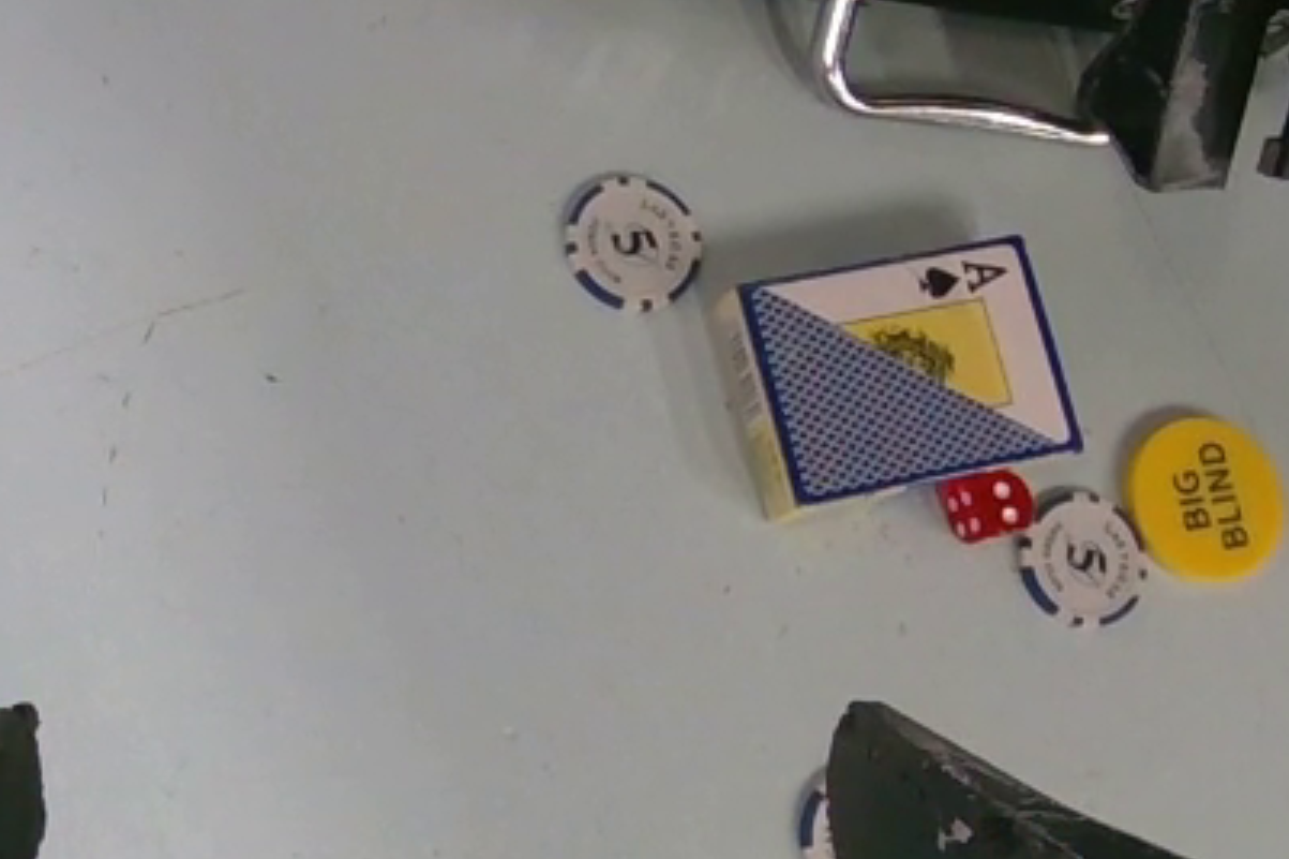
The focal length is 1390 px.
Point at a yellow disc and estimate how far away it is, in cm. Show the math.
Pixel: (1203, 493)
Opposite edges: (1190, 420), (1222, 581)
Size in pixels = √((1222 − 1190)² + (581 − 420)²) = 164 px
Physical size ≈ 4.9 cm
Depth = focal length × physical size / size in pixels = 1390 × 4.9 / 164 = 41.5 cm
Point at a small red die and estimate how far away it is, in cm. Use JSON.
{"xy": [988, 500], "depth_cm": 39.3}
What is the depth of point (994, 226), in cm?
42.1
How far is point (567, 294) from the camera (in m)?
0.39
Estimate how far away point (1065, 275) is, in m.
0.42
